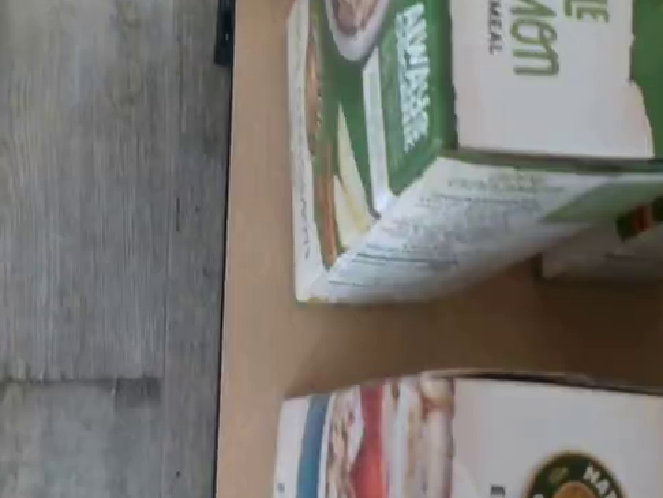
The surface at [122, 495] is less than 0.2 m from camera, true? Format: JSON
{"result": false}
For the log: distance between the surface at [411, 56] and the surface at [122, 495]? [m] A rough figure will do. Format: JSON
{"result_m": 0.30}
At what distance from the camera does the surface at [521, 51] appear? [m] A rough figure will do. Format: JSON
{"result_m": 0.16}
